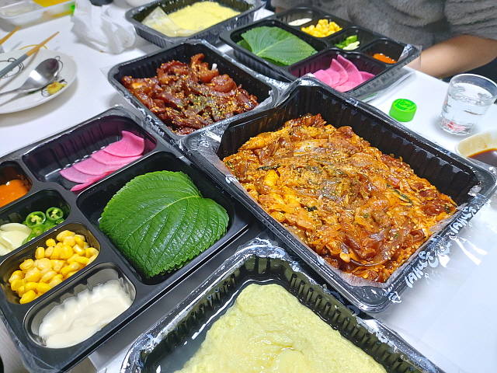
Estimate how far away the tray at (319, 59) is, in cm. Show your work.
Edge pixels: (223, 33), (404, 74)
Real span ~ 29.2 cm
Span in the image = sqrt((404 - 223)**2 + (74 - 33)**2) = 186 px
Focal length ~ 360 px
Depth = focal length * real span / span in the image = 360 * 29.2 / 186 = 56.5 cm
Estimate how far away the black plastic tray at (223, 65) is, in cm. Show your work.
Edge pixels: (107, 75), (279, 93)
Real span ~ 23.6 cm
Span in the image = sqrt((279 - 107)**2 + (93 - 75)**2) = 173 px
Depth = focal length * real span / span in the image = 360 * 23.6 / 173 = 49.1 cm
